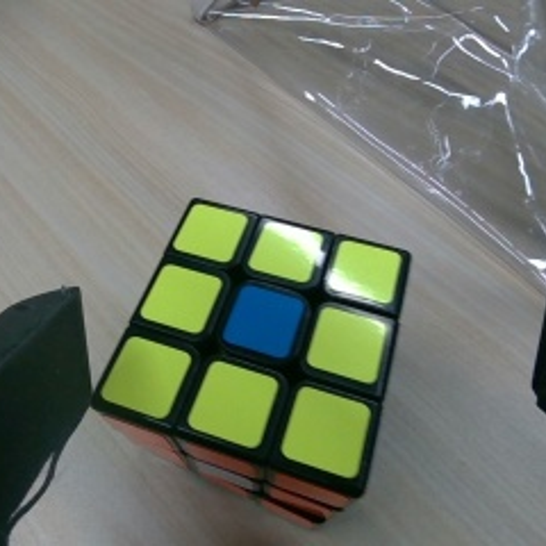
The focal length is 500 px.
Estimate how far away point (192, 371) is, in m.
0.101
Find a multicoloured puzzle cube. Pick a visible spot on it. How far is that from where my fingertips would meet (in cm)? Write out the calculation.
Where the fingertips would meet: at (306, 301), depth ≈ 11.2 cm
Multicoloured puzzle cube: at (246, 378), depth ≈ 10.0 cm
Forward = object depth - fingertip depth = 10.0 - 11.2 = -1.2 cm
Right of the fingertips ≈ -1.3 cm
Down from the fingertips ≈ 1.5 cm
Distance = sqrt(forward^2 + right^2 + down^2) = sqrt((-1.2)^2 + (-1.3)^2 + 1.5^2) = 2.3 cm
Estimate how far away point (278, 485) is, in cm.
10.4
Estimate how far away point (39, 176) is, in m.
0.204
